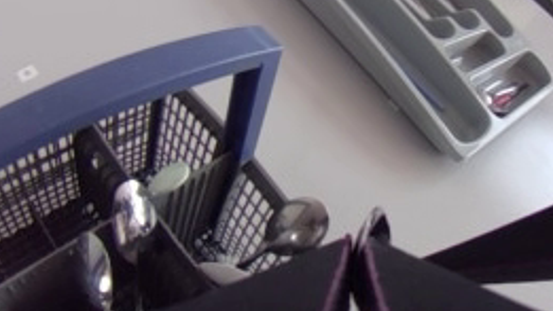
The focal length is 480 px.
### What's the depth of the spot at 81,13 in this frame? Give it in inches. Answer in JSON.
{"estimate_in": 17.8}

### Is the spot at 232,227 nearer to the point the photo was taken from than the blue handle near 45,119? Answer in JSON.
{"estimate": false}

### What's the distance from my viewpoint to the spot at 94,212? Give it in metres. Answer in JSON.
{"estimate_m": 0.312}

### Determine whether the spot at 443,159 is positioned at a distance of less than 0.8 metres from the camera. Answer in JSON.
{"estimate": true}

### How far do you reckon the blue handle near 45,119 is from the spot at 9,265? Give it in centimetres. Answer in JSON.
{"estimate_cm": 20.3}

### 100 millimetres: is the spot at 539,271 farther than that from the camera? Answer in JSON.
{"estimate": true}

